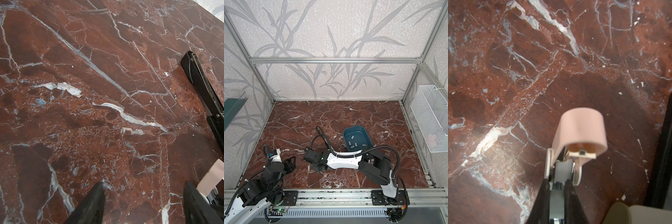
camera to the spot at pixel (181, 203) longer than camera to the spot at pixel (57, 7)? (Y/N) N
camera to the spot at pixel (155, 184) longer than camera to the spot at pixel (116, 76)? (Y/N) N
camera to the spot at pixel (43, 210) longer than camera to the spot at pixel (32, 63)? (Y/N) N
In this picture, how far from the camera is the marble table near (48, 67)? about 223 mm
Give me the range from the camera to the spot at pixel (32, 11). about 249 mm
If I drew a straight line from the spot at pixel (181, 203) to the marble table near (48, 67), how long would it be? about 258 mm
